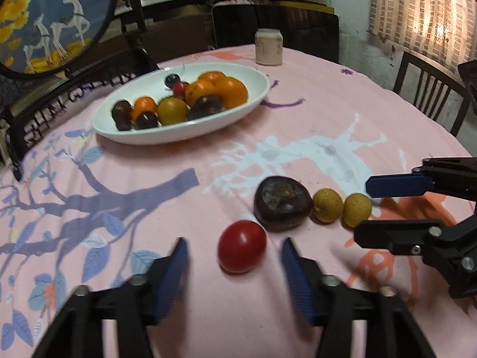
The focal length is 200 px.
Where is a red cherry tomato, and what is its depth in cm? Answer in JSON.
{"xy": [241, 250], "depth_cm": 10.8}
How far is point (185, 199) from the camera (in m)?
0.162
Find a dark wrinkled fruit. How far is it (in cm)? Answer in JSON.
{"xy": [282, 203], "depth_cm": 13.3}
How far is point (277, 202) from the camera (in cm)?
13.4
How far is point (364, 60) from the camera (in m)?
1.073
